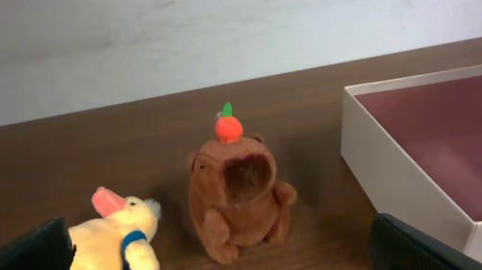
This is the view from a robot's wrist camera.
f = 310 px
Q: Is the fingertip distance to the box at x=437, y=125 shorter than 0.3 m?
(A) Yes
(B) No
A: (B)
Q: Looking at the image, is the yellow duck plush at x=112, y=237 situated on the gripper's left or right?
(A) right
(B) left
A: (B)
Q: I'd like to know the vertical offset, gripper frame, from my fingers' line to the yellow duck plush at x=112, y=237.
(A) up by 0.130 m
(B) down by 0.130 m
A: (B)
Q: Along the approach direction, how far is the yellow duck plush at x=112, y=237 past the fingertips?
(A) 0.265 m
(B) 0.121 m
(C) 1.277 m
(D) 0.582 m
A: (B)
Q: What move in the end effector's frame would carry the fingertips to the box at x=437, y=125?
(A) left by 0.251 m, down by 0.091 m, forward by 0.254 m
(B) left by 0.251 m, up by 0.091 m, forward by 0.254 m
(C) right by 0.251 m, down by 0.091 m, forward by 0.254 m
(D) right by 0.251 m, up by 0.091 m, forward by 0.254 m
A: (C)
